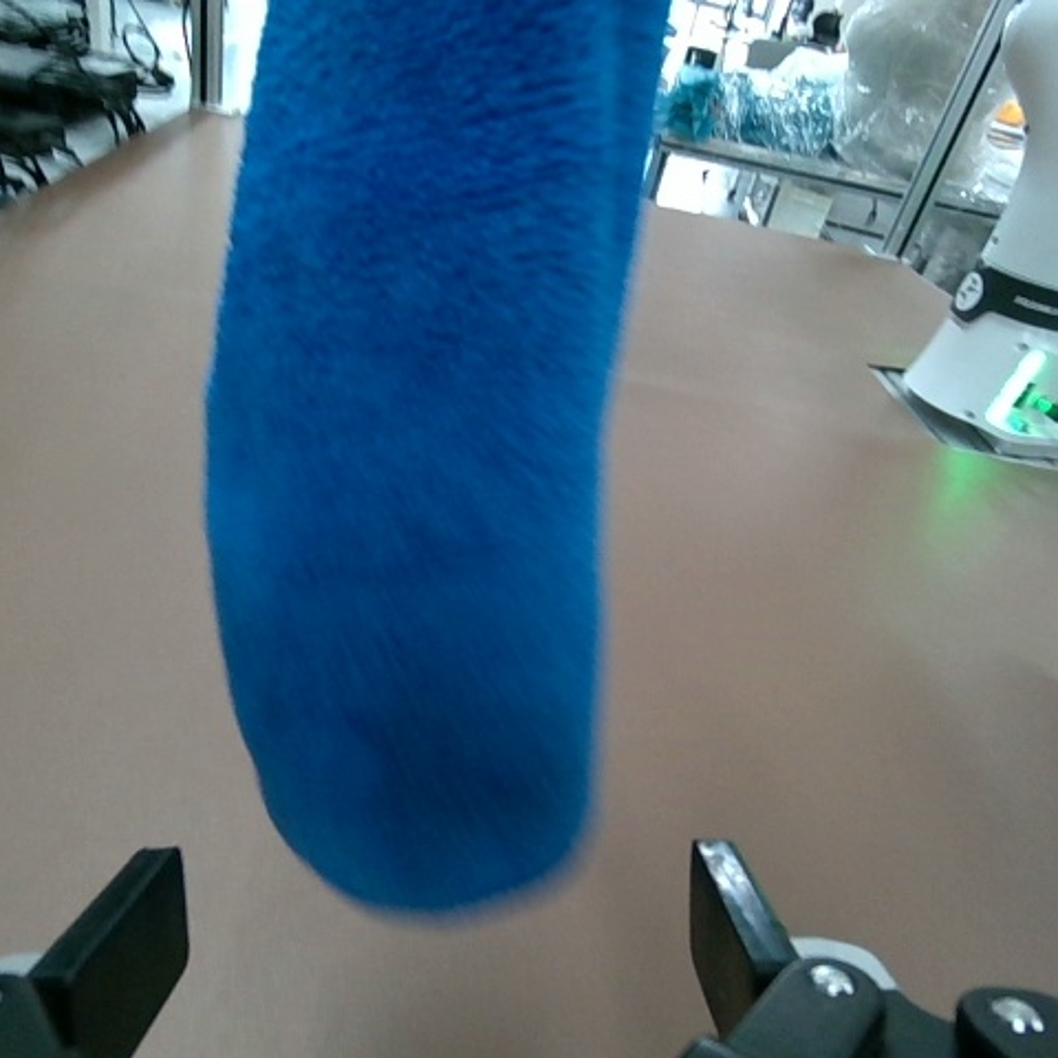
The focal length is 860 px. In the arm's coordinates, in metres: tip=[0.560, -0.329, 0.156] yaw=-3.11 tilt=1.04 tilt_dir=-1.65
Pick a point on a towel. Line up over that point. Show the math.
Towel: at (424, 441)
Spot straight below the gripper: (442, 861)
Offset right in the image ≈ -0.014 m
Offset up in the image ≈ 0.023 m
Image right, in the arm's axes = (cos(yaw), sin(yaw)) = (cos(-3.11), sin(-3.11)) = (-1.000, -0.032)
Image up, in the arm's axes = (-sin(yaw), cos(yaw)) = (0.032, -1.000)
Move = offset right × image right + offset up × image up = -0.014 × (-1.000, -0.032) + 0.023 × (0.032, -1.000) = (0.015, -0.023) m
Target = tip + move = (0.560, -0.329) + (0.015, -0.023) = (0.575, -0.352) m
Length of the move = √(0.015² + (-0.023)²) = 0.027 m
Already lined up (within 0.02 m)? 0.027 ≥ 0.02, so no
